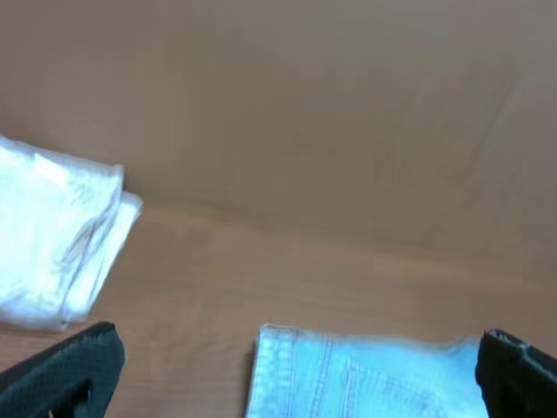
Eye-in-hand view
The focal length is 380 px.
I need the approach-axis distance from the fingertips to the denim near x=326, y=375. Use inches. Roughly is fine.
approx. 8in
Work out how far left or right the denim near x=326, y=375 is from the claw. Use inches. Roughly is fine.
right 1in
